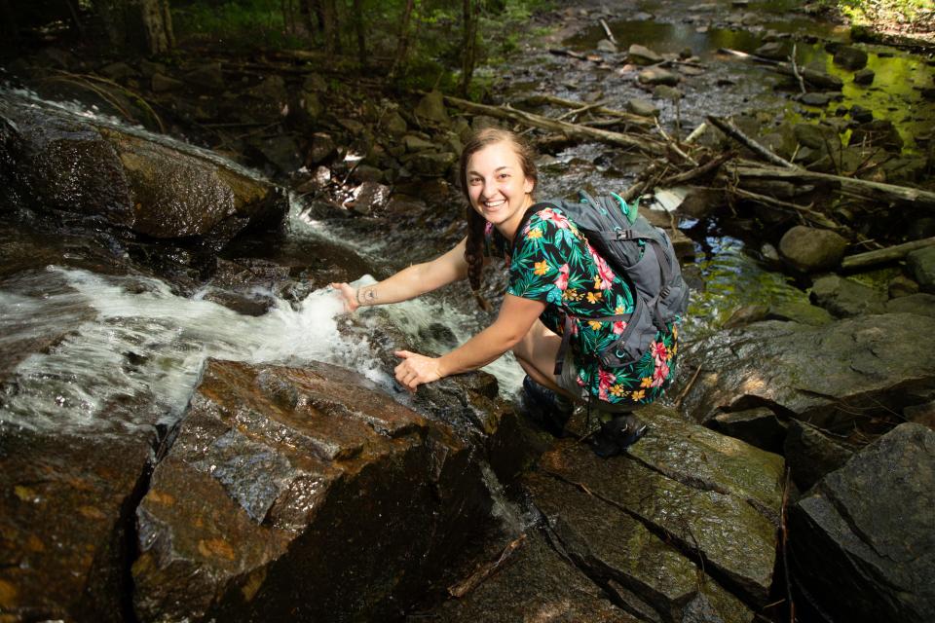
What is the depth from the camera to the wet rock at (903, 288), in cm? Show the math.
Opposite edges: (887, 287), (919, 287)
Real size parallel to the image plane ≈ 35.4 cm
Apparent size = 919 − 887 = 32 px
Focal length ≈ 530 px
Distance = focal length × real size / apparent size = 530 × 35.4 / 32 = 586.3 cm
